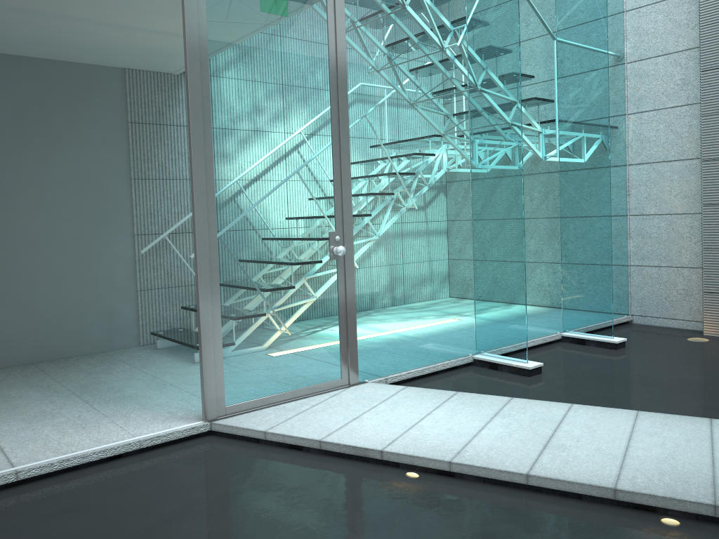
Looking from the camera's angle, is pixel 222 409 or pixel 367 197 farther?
pixel 367 197

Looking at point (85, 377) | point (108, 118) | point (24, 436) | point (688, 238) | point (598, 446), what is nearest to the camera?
point (598, 446)

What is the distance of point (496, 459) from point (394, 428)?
49cm

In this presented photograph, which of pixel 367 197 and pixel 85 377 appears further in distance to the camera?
pixel 85 377

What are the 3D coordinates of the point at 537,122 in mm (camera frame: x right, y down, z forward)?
(1209, -853, 4228)

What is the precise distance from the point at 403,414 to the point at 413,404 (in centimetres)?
15

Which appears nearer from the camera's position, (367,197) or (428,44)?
(367,197)

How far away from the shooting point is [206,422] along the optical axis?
273 cm

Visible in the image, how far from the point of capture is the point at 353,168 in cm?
323

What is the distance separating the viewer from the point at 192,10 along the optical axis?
8.73ft

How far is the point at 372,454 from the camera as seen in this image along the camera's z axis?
2337 millimetres

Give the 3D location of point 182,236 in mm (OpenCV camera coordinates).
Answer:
(-1340, -84, 4723)

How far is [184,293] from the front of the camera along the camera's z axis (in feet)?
15.5

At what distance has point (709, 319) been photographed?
14.4 feet

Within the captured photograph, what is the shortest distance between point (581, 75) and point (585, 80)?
50mm

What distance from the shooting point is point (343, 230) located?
10.5ft

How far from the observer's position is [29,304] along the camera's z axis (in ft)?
13.4

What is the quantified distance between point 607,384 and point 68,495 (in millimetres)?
2589

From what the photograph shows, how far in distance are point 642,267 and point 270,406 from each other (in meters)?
3.40

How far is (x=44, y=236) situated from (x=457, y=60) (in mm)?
2899

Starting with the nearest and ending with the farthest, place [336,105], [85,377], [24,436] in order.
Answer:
1. [24,436]
2. [336,105]
3. [85,377]

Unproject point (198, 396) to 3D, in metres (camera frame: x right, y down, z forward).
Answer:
(-0.82, 0.75, 3.15)

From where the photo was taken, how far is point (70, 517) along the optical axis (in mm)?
2001
